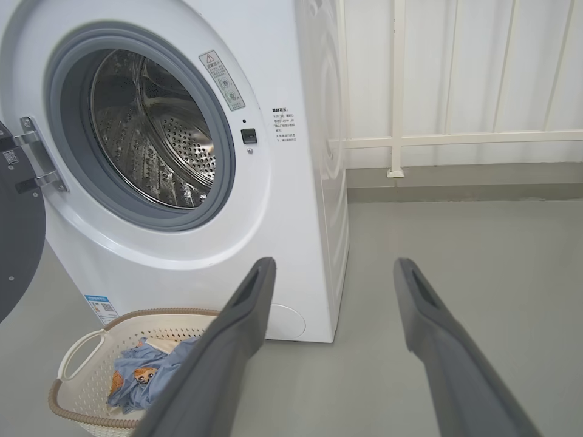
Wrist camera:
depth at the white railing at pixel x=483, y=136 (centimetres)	105
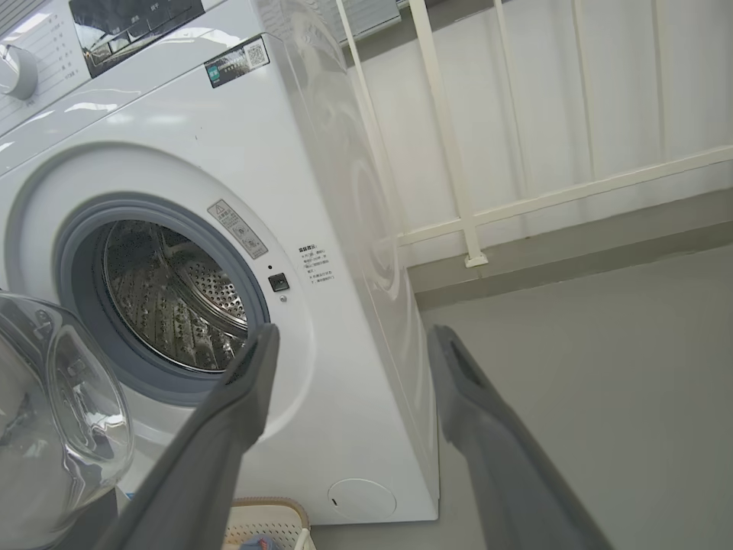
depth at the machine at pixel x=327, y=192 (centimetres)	41
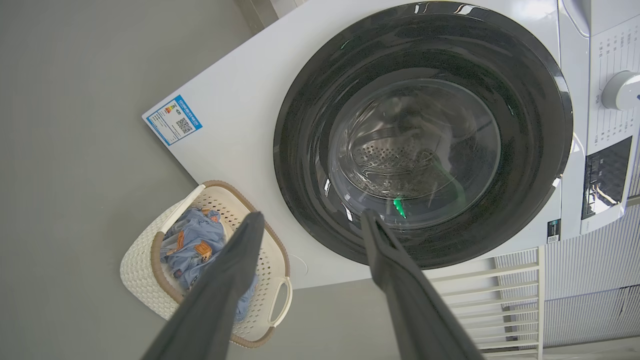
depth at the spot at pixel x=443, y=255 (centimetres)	50
